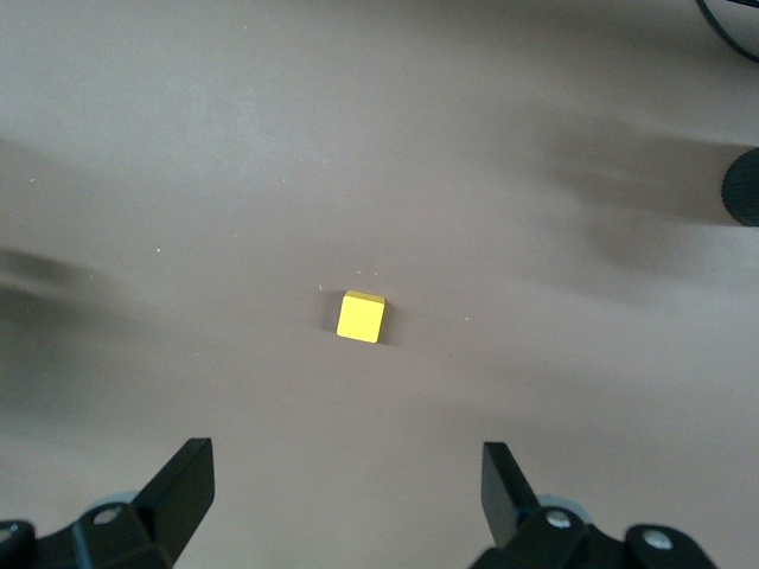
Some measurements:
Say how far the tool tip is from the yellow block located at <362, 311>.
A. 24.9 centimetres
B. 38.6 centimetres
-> B. 38.6 centimetres
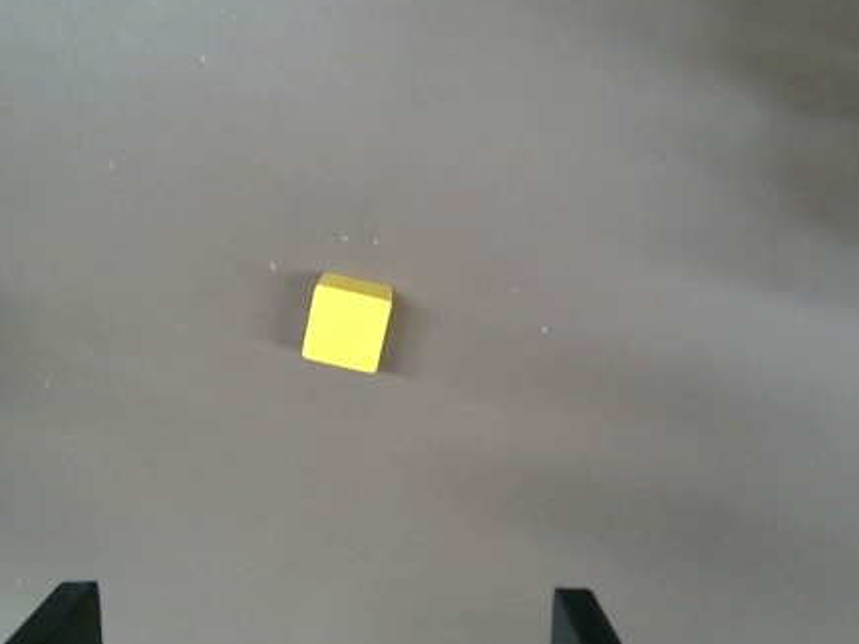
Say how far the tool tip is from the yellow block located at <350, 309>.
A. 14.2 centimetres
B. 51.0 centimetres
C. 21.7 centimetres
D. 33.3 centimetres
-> D. 33.3 centimetres
